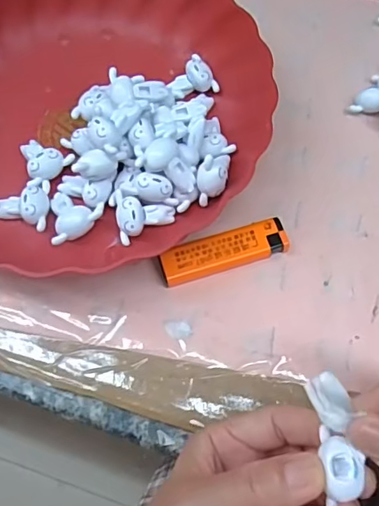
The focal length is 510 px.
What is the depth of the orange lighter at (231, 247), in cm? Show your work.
Endpoints: (161, 270), (285, 232)
Real span ≈ 8.1 cm
Span in the image = √((285 - 161)² + (270 - 232)²) = 130 px
Depth = focal length × real span / span in the image = 510 × 8.1 / 130 = 31.8 cm
